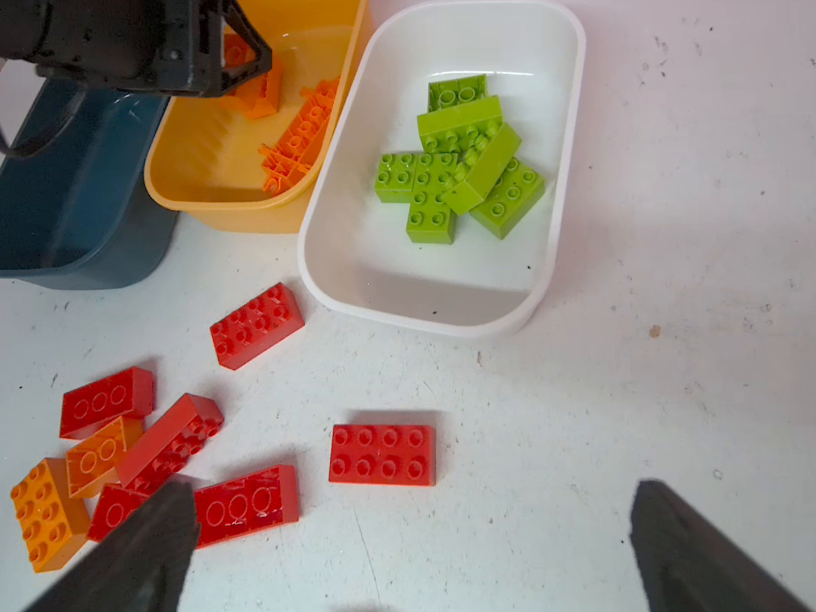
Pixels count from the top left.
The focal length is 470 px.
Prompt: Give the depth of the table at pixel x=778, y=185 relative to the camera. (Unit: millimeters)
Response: 309 mm

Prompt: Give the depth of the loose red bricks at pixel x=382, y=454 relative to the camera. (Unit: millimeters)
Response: 285 mm

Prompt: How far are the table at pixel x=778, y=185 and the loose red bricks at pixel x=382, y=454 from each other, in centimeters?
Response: 30.5 cm

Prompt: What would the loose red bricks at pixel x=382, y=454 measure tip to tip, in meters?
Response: 0.066 m

